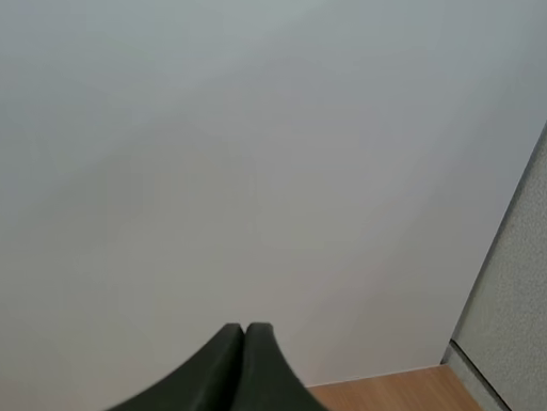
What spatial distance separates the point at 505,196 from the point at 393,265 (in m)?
0.146

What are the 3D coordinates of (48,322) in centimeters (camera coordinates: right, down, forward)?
(-21.4, 11.2, 39.6)

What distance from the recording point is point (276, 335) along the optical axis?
472 millimetres

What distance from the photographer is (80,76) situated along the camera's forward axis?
293mm

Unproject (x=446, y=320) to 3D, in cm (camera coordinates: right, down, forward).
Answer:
(23.2, 15.5, 53.5)

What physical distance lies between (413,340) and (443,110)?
316mm

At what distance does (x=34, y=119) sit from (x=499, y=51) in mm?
377

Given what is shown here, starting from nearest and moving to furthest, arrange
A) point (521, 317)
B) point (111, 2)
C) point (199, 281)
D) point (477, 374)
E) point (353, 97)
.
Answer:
point (111, 2) < point (353, 97) < point (199, 281) < point (521, 317) < point (477, 374)

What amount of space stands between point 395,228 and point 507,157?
138mm

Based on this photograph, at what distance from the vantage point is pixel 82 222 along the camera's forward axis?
1.148 feet

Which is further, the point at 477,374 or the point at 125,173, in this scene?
the point at 477,374

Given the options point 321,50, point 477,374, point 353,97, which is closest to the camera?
point 321,50

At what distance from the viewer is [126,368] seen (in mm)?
447

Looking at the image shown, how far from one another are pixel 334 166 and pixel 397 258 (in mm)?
150

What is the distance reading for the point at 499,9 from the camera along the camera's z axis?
338 millimetres

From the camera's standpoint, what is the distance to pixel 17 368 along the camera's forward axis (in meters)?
0.416

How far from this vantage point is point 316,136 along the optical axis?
0.357 meters

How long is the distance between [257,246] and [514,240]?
30.0 cm

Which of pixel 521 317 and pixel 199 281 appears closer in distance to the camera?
pixel 199 281

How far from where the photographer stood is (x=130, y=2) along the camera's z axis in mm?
277

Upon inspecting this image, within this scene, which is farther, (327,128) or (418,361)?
(418,361)

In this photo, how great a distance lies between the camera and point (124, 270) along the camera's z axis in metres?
0.383

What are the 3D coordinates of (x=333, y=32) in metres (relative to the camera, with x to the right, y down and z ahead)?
(0.045, -0.130, 0.316)
